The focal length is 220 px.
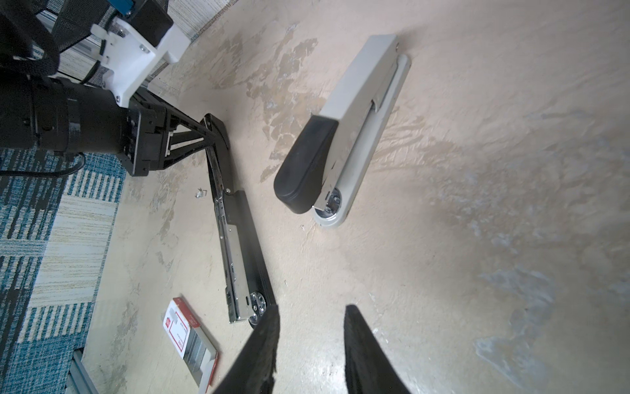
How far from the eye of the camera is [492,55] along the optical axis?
0.154 metres

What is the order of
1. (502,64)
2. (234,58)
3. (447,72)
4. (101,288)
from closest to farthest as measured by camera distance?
(502,64), (447,72), (234,58), (101,288)

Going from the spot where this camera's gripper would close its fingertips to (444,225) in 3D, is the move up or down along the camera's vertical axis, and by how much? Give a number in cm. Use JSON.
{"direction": "up", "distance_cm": 3.1}

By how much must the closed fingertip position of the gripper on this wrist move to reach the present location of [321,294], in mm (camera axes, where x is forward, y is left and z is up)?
(100, -10, -32)

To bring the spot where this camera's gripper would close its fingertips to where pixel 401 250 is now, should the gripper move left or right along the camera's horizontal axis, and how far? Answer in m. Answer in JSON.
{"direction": "right", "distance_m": 0.068}

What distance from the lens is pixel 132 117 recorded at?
211 mm

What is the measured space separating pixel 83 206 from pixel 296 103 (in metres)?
0.693

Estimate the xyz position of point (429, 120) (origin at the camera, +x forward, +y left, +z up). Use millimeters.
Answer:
(171, -91, 53)

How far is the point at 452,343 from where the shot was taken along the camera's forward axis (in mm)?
137

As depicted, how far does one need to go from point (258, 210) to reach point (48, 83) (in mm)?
201

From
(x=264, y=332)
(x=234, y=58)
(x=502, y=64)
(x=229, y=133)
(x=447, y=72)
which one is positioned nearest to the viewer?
(x=264, y=332)

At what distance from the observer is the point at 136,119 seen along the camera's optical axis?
8.14 inches

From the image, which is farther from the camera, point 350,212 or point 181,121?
point 181,121

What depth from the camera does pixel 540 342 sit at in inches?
4.57

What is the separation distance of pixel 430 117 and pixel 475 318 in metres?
0.131

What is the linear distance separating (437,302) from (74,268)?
2.715 feet

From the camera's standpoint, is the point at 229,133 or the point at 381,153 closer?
the point at 381,153

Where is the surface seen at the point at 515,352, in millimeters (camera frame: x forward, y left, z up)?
(121, -112, -81)

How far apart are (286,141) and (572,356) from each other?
0.255m

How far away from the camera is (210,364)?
0.247 meters

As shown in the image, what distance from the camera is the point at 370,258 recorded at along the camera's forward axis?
0.176m

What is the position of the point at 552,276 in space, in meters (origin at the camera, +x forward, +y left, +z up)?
(0.118, -0.129, -0.041)

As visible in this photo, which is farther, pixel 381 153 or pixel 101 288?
pixel 101 288

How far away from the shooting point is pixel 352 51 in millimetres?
229

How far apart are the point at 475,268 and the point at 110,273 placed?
71.6cm

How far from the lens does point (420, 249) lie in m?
0.157

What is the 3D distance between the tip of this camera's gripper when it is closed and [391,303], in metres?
0.093
